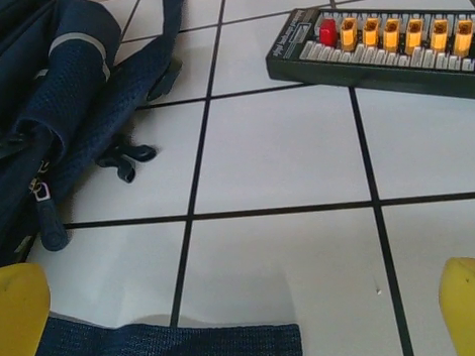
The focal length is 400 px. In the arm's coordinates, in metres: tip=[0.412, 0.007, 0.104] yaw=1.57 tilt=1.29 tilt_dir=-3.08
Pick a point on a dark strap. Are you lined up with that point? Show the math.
Dark strap: at (167, 348)
Spot straight below the gripper: below the picture
Gap right in the picture ≈ -0.052 m
Gap up in the picture ≈ 0.019 m
Picture right, in the arm's axes = (cos(yaw), sin(yaw)) = (cos(1.57), sin(1.57)) = (0.001, 1.000)
Picture up, in the arm's axes = (-sin(yaw), cos(yaw)) = (-1.000, 0.001)
Move = gap right × picture right + gap up × picture up = -0.052 × (0.001, 1.000) + 0.019 × (-1.000, 0.001) = (-0.019, -0.052) m
New position = tip + move = (0.412, 0.007) + (-0.019, -0.052) = (0.393, -0.045) m
Distance to move = √((-0.019)² + (-0.052)²) = 0.055 m
Lined up (within 0.02 m)? 0.055 ≥ 0.02, so no
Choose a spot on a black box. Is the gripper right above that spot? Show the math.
Black box: at (384, 52)
Spot straight below the gripper: below the picture
Gap right in the picture ≈ 0.083 m
Gap up in the picture ≈ 0.178 m
Picture right, in the arm's axes = (cos(yaw), sin(yaw)) = (cos(1.57), sin(1.57)) = (0.001, 1.000)
Picture up, in the arm's axes = (-sin(yaw), cos(yaw)) = (-1.000, 0.001)
Move = gap right × picture right + gap up × picture up = 0.083 × (0.001, 1.000) + 0.178 × (-1.000, 0.001) = (-0.178, 0.083) m
New position = tip + move = (0.412, 0.007) + (-0.178, 0.083) = (0.234, 0.090) m
Distance to move = √((-0.178)² + 0.083²) = 0.196 m
Lined up (within 0.02 m)? 0.196 ≥ 0.02, so no
